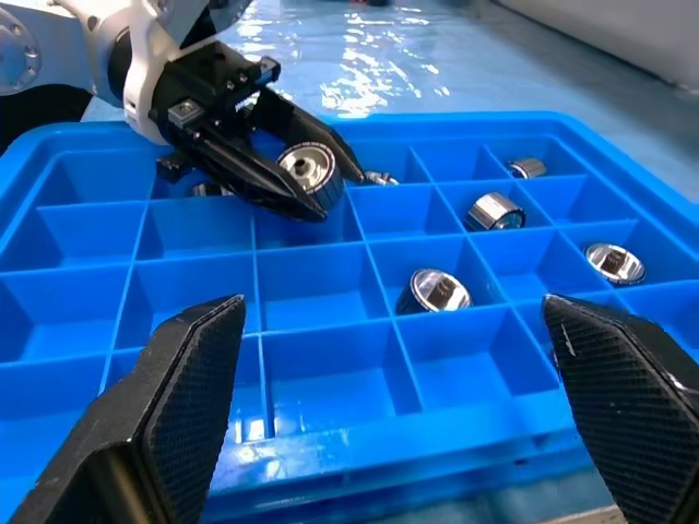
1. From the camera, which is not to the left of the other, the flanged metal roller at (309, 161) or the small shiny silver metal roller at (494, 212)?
the small shiny silver metal roller
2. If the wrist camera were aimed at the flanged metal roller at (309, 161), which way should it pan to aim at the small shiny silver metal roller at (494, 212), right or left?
right
